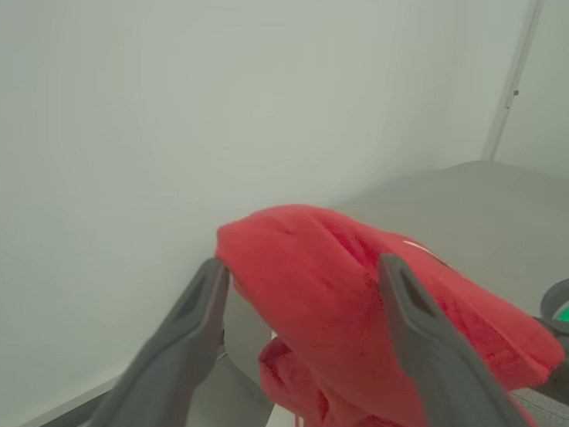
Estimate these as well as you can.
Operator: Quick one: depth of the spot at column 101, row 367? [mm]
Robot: About 640 millimeters.
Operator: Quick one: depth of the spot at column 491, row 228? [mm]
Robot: About 679 millimeters.
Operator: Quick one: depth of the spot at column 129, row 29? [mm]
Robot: About 484 millimeters.
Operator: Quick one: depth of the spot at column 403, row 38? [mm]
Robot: About 907 millimeters.
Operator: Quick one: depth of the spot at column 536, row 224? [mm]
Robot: About 686 millimeters.
